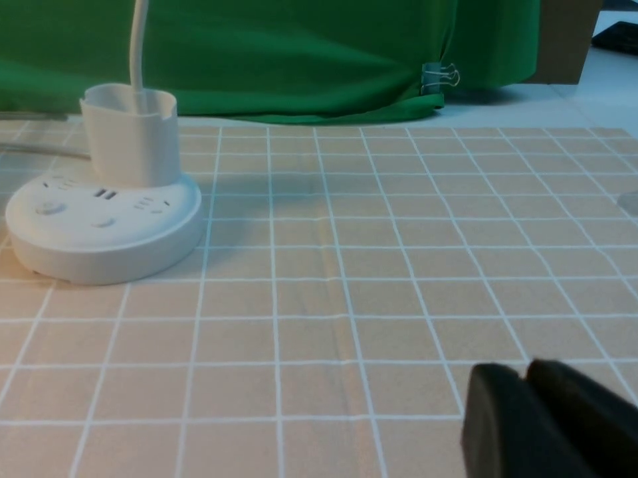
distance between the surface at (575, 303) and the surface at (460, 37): 34.0 centimetres.
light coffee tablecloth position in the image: (366, 293)
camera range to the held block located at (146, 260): Not found.
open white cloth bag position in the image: Open white cloth bag not visible.
